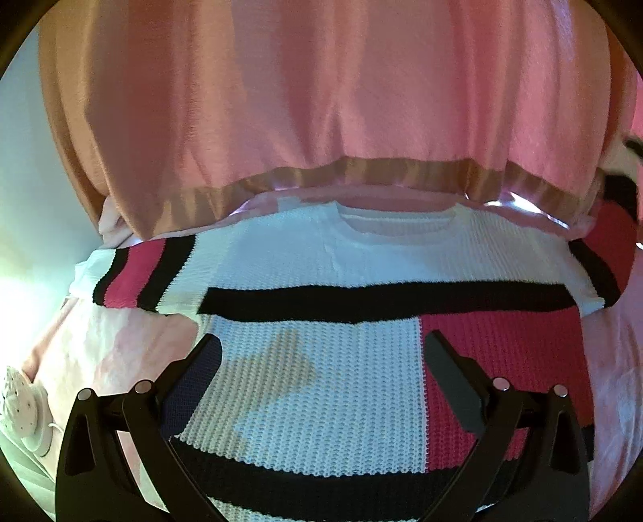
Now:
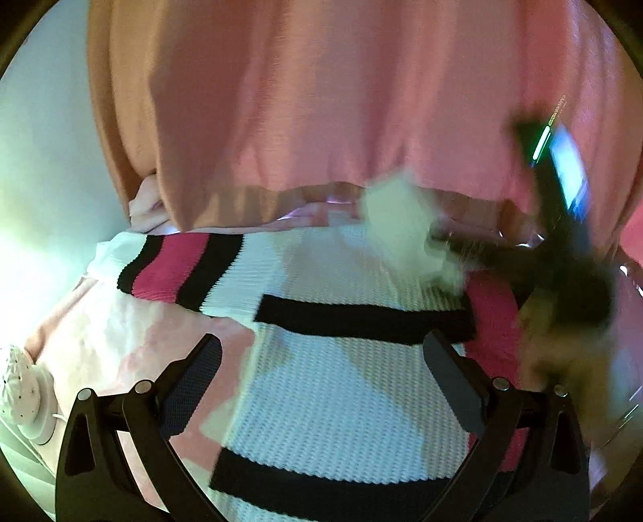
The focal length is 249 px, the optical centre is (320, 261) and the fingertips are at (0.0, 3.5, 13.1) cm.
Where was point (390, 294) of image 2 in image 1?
[333, 273]
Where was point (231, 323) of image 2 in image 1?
[182, 318]
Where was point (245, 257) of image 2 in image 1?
[196, 256]
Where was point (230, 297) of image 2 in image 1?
[181, 295]
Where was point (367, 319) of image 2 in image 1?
[310, 300]
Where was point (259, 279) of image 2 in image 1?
[206, 273]
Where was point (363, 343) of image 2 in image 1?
[309, 326]
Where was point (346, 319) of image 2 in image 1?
[288, 303]
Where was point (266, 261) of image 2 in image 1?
[213, 256]
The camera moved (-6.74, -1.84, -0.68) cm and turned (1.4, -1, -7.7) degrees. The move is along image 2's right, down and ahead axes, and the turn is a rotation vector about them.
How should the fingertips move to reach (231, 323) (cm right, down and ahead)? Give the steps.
Match in image 1: (182, 318)
Lens distortion: too large to triangulate
Estimated depth ~ 27.5 cm
Right of the camera ~ -10.5 cm
Down from the camera ~ 7.3 cm
From the fingertips = (right, down, depth) - fingertips = (-10.5, 7.3, 27.5) - (0.0, 3.5, 13.1) = (-10.5, 3.8, 14.4) cm
Would closing now pinch that exact spot? no
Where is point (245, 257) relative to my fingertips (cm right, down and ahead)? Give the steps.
Match in image 1: (196, 256)
Lens distortion: too large to triangulate
Estimated depth ~ 33.6 cm
Right of the camera ~ -10.5 cm
Down from the camera ~ -0.5 cm
From the fingertips = (right, down, depth) - fingertips = (-10.5, -0.5, 33.6) - (0.0, 3.5, 13.1) = (-10.5, -4.0, 20.5) cm
Would closing now pinch that exact spot? no
